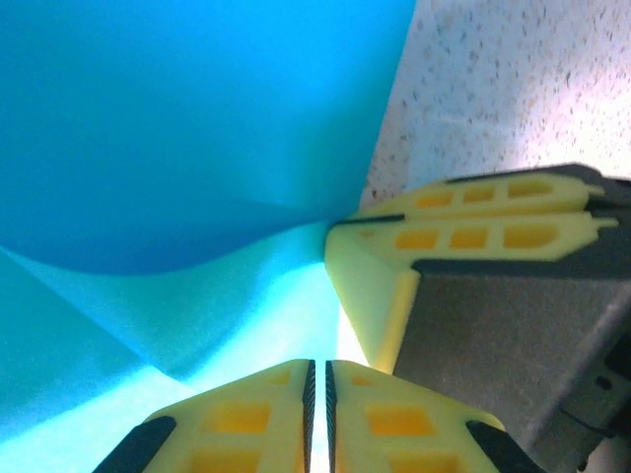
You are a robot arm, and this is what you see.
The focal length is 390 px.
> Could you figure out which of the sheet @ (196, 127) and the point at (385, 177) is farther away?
The point at (385, 177).
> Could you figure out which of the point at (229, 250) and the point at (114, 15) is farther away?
The point at (229, 250).
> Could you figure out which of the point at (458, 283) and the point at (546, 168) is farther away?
The point at (546, 168).
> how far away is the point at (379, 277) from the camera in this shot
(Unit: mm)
85 mm.
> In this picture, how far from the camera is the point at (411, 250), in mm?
84 mm.
